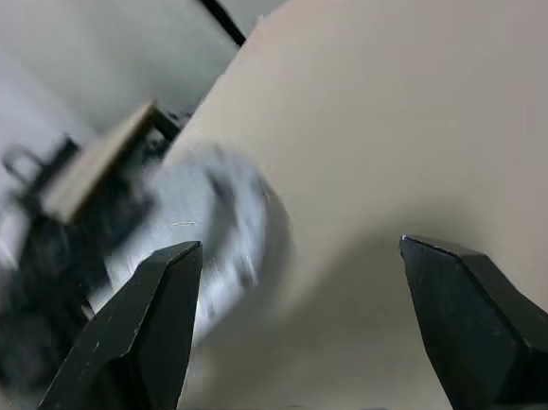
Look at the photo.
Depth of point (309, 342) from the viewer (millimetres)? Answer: Around 201 millimetres
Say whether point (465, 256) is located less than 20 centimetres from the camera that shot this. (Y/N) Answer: Y
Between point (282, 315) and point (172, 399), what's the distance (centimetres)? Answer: Around 15.8 centimetres
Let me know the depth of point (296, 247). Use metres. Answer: Around 0.253 metres
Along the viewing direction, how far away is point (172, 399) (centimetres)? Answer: Around 7.3 centimetres
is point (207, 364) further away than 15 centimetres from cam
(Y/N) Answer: Y
